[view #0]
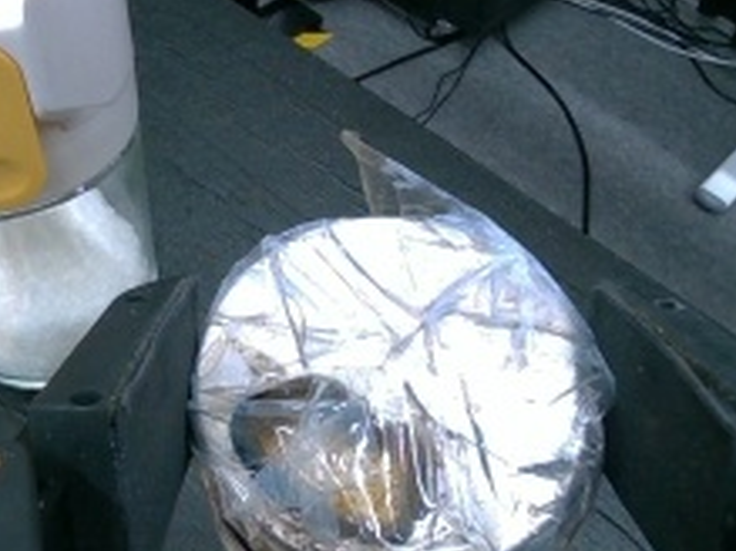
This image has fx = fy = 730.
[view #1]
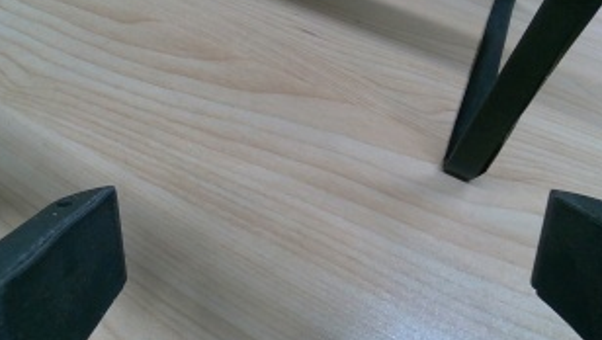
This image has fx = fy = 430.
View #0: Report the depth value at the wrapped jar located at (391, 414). roughly 7.9cm
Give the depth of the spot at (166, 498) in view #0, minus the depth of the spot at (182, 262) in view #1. -4.8cm
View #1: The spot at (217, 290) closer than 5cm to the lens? no
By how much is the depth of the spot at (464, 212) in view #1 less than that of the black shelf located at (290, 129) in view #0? 11.7cm
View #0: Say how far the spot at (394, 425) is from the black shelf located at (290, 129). roughly 21.5cm
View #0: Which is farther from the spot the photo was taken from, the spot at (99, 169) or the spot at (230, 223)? the spot at (230, 223)
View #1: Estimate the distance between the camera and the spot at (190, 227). roughly 13.9cm
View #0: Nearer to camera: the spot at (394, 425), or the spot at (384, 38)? the spot at (394, 425)
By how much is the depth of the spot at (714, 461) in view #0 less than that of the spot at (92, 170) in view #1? 7.3cm
